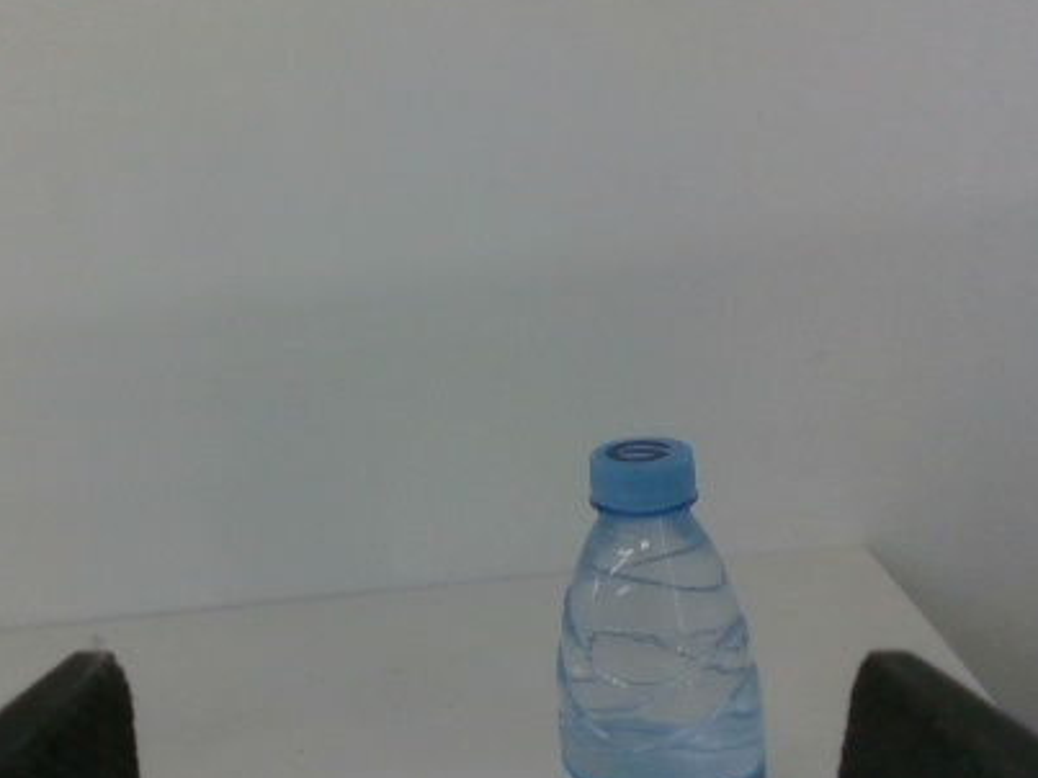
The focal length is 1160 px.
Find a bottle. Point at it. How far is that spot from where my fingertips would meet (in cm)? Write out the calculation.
Where the fingertips would meet: at (481, 749), depth ≈ 11.9 cm
Bottle: at (660, 676), depth ≈ 35.1 cm
Ahead = object depth − fingertip depth = 35.1 − 11.9 = 23.2 cm
Right of the fingertips ≈ 6.8 cm
Down from the fingertips ≈ 4.0 cm
Total distance = √(ahead² + right² + down²) = √(23.2² + 6.8² + 4.0²) = 24.5 cm
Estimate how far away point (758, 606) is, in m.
0.613
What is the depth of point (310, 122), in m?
0.587
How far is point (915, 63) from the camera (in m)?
0.572
